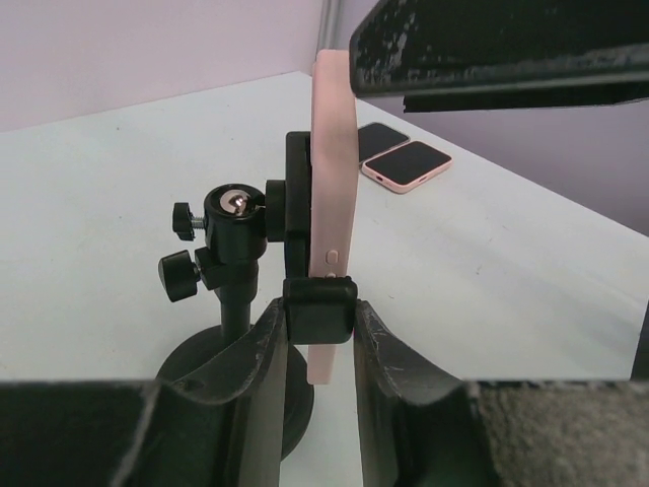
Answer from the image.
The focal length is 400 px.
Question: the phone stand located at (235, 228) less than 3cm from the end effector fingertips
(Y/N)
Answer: N.

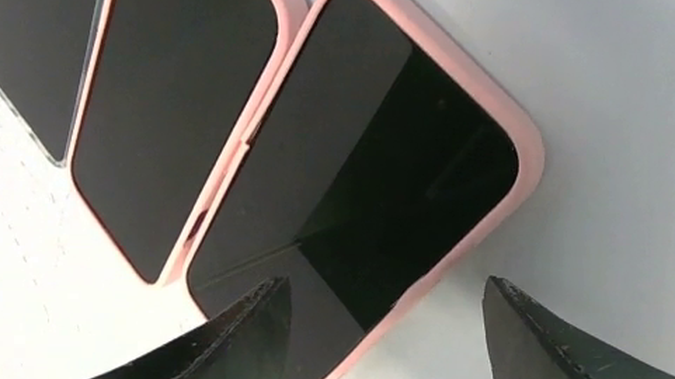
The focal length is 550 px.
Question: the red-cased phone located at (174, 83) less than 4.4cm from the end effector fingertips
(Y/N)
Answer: N.

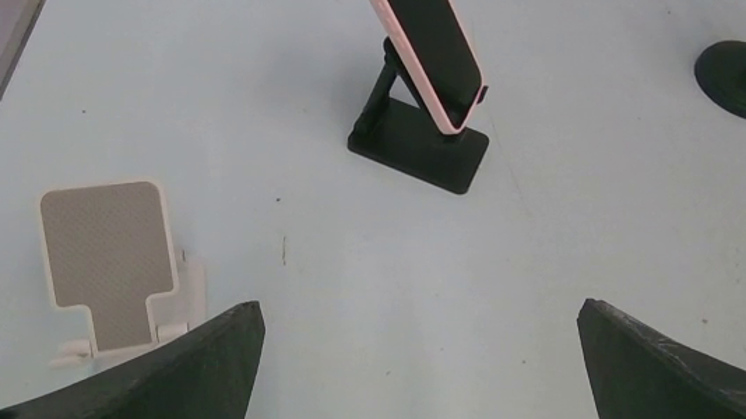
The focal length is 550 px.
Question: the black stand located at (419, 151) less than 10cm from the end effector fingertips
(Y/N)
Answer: N.

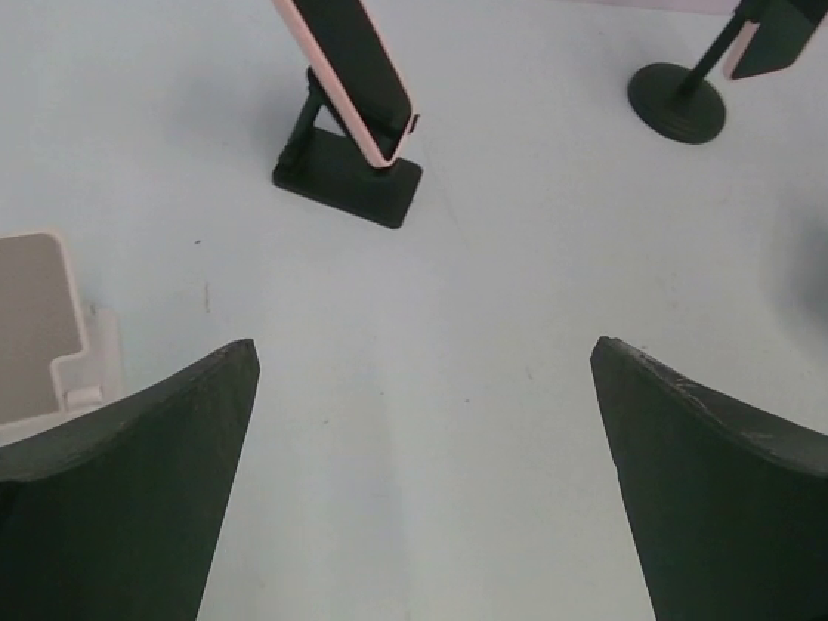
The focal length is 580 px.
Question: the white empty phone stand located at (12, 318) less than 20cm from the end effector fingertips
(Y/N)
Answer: N.

